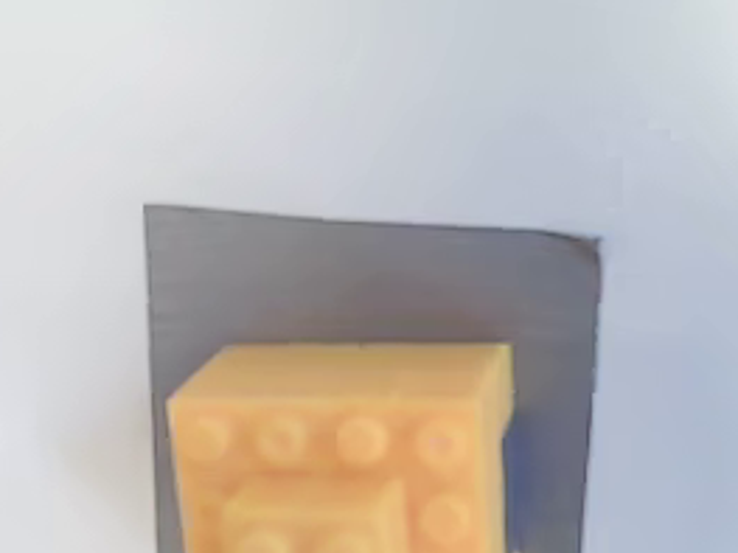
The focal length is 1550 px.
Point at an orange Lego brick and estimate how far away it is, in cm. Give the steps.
Location: (307, 436)
Edges: (183, 516), (503, 516)
Apparent size = 503 - 183 = 320 px
Physical size ≈ 3.3 cm
Distance = focal length * physical size / apparent size = 1550 * 3.3 / 320 = 16.0 cm
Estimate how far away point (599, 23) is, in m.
0.153
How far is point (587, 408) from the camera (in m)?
0.167
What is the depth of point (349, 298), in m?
0.168
